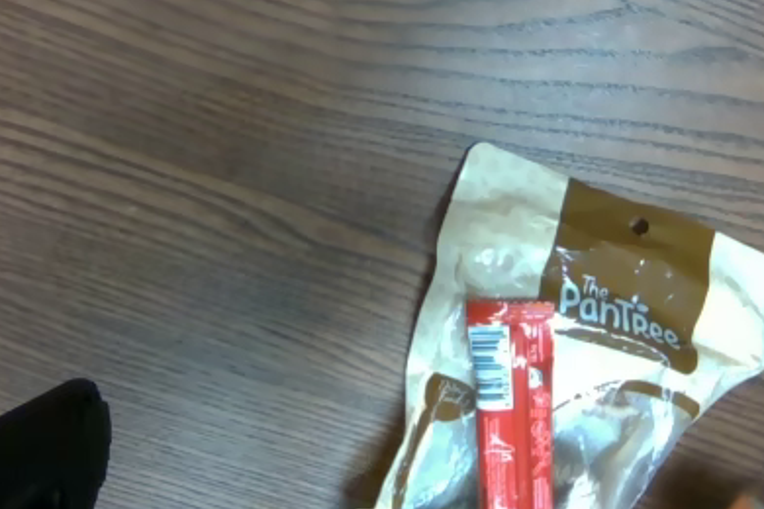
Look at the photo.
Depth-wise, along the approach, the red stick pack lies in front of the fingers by 4 in.
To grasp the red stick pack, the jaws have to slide right.
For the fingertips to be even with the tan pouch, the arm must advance 6 in.
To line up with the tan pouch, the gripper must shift right.
